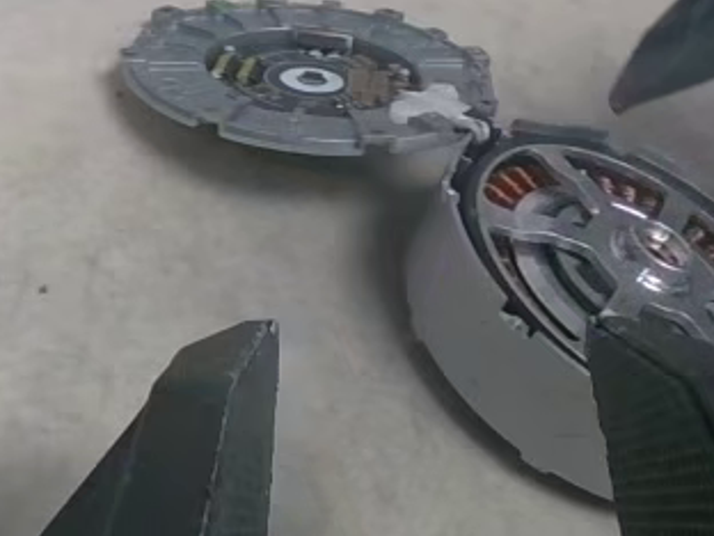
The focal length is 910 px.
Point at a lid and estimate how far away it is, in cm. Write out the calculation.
Pixel: (291, 76)
Endpoints: (124, 54), (492, 97)
Apparent size = sqrt((492 - 124)**2 + (97 - 54)**2) = 371 px
Actual size ~ 8.6 cm
Distance = focal length * actual size / apparent size = 910 * 8.6 / 371 = 21.1 cm
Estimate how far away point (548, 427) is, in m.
0.15
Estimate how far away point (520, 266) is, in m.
0.16
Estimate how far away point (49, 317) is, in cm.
15.8
